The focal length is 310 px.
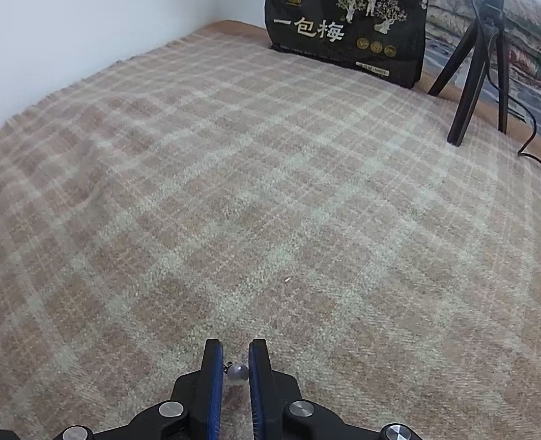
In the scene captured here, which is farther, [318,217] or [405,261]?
[318,217]

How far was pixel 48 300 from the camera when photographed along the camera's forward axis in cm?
14.4

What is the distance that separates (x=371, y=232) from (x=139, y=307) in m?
0.138

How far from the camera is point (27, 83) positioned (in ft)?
1.066

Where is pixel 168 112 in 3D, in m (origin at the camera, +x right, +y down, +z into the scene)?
(-0.097, -0.109, 0.285)

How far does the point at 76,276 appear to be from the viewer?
15.6 cm

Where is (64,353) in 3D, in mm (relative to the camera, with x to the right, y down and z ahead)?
(-104, 65, 123)

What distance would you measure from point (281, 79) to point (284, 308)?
294mm

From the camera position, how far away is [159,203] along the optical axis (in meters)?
0.196

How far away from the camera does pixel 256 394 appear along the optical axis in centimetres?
8.2

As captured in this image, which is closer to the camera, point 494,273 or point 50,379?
point 50,379

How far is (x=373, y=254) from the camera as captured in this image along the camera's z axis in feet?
0.562

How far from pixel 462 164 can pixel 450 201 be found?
70mm

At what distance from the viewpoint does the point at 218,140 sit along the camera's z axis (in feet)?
0.812

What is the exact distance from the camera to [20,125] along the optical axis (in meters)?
0.305

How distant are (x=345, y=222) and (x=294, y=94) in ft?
0.613

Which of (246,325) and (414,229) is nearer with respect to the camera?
(246,325)

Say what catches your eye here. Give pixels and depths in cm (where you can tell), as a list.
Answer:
- black printed bag (349,26): 36.5 cm
- black tripod (476,77)
